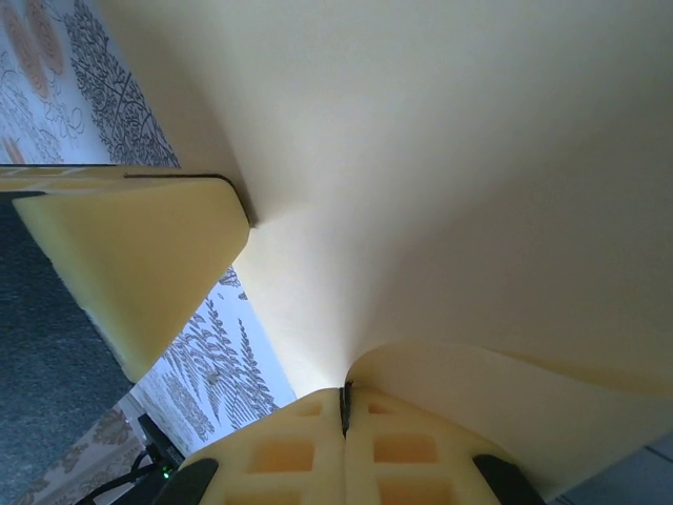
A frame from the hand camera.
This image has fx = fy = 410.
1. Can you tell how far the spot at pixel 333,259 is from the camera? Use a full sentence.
By my estimate, the spot at pixel 333,259 is 8.0cm from the camera.
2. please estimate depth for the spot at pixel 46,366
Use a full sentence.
The z-distance from the camera to the spot at pixel 46,366 is 6.6cm.
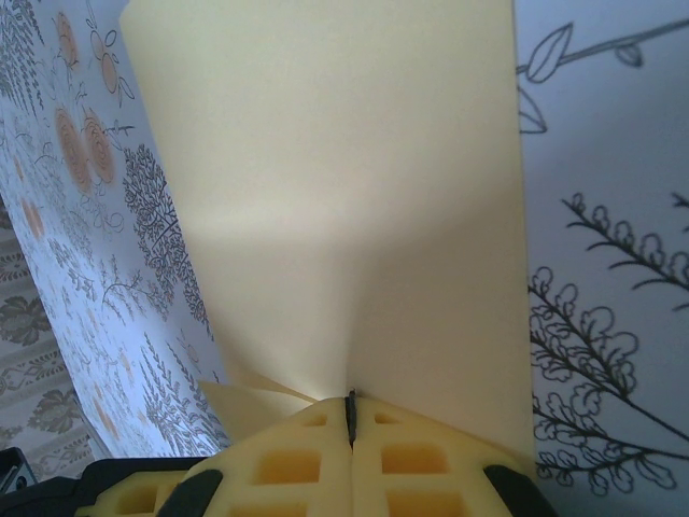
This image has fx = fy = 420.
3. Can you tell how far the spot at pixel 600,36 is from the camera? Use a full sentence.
By my estimate, the spot at pixel 600,36 is 4.3cm from the camera.
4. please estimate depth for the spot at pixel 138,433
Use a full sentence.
The z-distance from the camera to the spot at pixel 138,433 is 30.6cm.
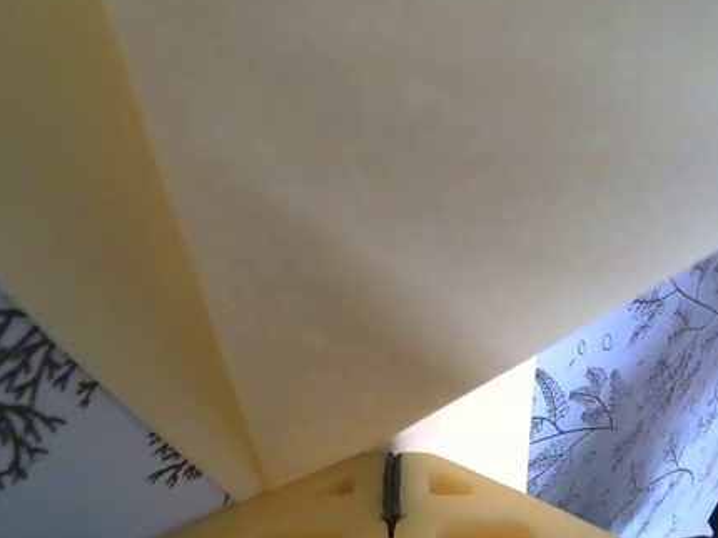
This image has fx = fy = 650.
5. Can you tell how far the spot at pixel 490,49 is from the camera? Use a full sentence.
By my estimate, the spot at pixel 490,49 is 8.0cm from the camera.
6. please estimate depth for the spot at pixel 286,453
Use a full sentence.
The z-distance from the camera to the spot at pixel 286,453 is 8.2cm.
